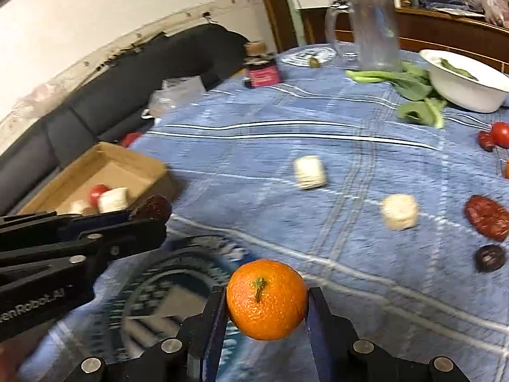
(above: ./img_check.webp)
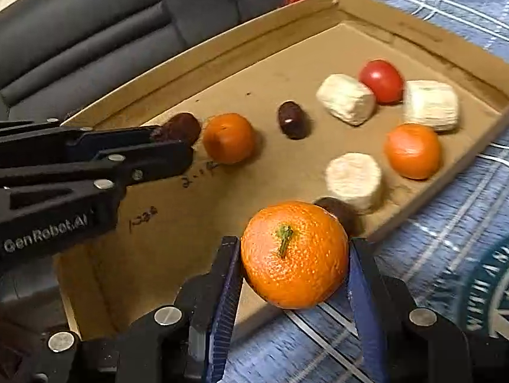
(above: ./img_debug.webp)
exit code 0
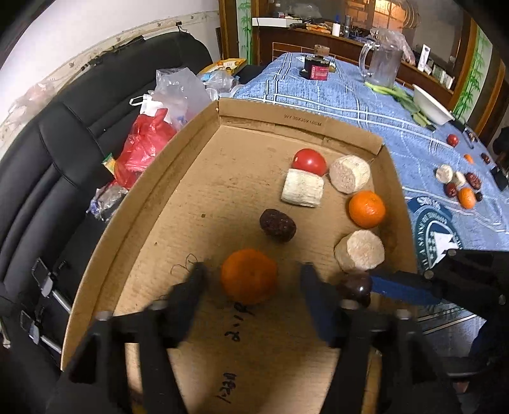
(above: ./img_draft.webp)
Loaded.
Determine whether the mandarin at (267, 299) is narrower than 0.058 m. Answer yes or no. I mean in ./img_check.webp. yes
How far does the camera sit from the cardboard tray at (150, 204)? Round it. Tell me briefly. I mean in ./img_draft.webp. It's about 0.14 m away.
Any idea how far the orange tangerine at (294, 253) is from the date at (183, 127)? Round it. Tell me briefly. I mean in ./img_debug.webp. roughly 0.11 m
